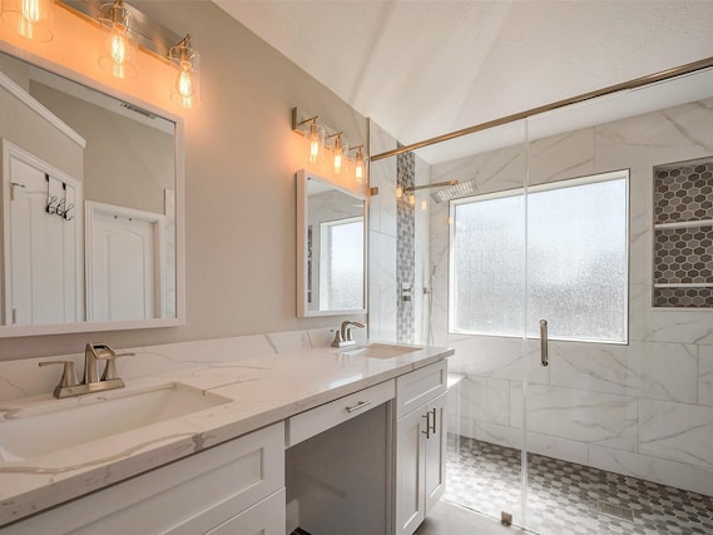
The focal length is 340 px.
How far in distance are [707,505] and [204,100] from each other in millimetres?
3275

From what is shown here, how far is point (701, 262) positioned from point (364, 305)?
80.5 inches

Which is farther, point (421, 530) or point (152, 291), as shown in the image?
point (421, 530)

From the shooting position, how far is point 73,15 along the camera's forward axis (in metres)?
1.02

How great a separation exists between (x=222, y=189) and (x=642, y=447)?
283 centimetres

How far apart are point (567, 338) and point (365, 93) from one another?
2.11m

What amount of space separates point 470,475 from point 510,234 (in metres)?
1.60

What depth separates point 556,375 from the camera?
240cm

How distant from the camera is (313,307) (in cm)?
181

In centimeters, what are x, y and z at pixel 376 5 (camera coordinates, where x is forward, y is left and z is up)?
(158, -9, 122)

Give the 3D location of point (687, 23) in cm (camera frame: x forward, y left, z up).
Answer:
(166, -155, 115)

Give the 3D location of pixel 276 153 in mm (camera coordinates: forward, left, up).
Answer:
(1656, 402, 565)

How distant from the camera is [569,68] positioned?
197 cm

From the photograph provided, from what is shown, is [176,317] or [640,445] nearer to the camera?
[176,317]

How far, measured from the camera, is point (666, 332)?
83.7 inches

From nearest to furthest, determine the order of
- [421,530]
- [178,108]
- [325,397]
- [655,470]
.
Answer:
[325,397] → [178,108] → [421,530] → [655,470]

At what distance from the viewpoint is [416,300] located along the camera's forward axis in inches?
102

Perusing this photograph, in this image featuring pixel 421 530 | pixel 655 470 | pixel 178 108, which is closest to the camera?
pixel 178 108

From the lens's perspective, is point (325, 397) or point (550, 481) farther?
point (550, 481)

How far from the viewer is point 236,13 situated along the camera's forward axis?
1442mm

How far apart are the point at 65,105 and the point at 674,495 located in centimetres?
344

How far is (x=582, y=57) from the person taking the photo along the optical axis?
6.22 ft

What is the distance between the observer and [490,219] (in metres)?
2.41
